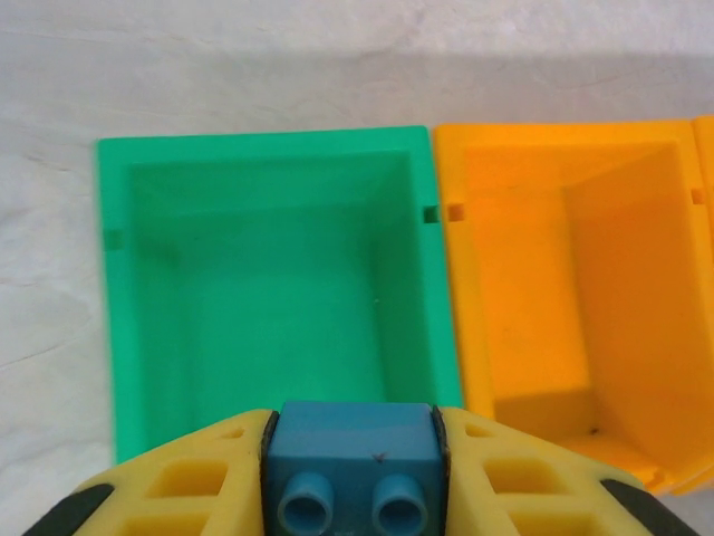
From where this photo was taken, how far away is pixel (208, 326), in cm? 22.0 centimetres
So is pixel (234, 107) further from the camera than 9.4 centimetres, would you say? yes
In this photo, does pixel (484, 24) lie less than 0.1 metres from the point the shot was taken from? no
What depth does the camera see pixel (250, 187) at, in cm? 18.6 centimetres
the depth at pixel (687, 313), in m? 0.189 metres
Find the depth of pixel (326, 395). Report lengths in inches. 8.9 inches
